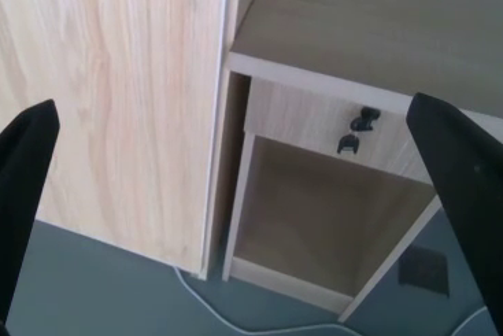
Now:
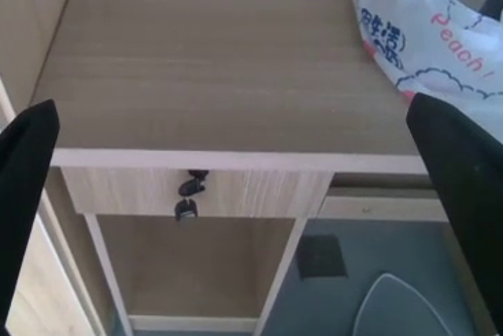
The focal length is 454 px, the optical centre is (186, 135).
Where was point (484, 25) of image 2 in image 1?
out of view
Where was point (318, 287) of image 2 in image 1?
[416, 296]
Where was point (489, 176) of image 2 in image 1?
on the gripper
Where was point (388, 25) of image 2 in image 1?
out of view
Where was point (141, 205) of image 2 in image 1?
[304, 135]
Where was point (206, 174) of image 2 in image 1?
[378, 116]
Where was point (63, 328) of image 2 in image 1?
[179, 246]
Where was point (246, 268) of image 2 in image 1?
[352, 250]
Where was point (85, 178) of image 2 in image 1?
[267, 96]
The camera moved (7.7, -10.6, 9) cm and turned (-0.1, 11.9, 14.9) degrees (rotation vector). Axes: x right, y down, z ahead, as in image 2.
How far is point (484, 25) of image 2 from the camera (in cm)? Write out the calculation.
Same point in image 1: out of view, so can't triangulate
Estimated depth ≈ 39.4 cm
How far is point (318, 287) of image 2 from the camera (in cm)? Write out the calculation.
Same point in image 1: (416, 296)
Lens distortion: small
With the camera's turn undone = (416, 296) rotated by (0.1, -11.9, -14.9) degrees = (338, 234)
Parallax in y = 234 − 287 = -53 px
Pixels from centre = 234 − 135 = 99 px
Depth = (focal length × move down − pixels from centre × move ahead) / parallax = (454 × (-10.6) − 99 × 9) / (-53) = (-4812.4 − 891) / (-53) = -5703.4 / (-53) = 107.6 cm
